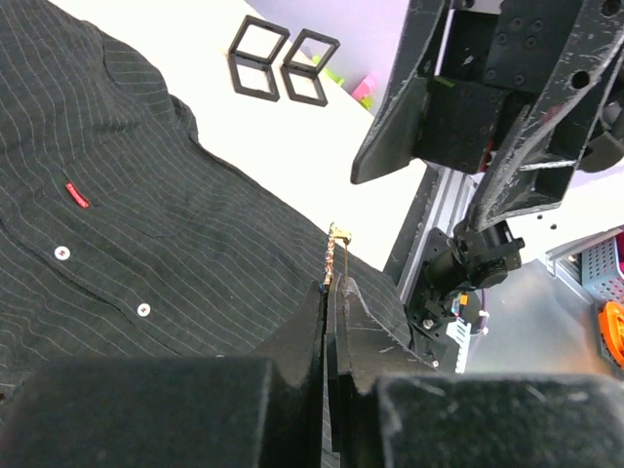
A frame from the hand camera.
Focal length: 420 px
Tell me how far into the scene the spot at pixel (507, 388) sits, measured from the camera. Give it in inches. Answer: 1.3 inches.
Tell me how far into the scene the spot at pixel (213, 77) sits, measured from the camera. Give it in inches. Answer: 23.6 inches.
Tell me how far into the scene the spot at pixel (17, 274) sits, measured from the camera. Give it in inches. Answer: 12.7 inches.
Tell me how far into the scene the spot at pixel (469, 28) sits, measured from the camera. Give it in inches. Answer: 9.1 inches.
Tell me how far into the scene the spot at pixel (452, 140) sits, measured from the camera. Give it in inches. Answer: 9.5 inches.
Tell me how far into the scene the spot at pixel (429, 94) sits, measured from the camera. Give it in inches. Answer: 9.4 inches.
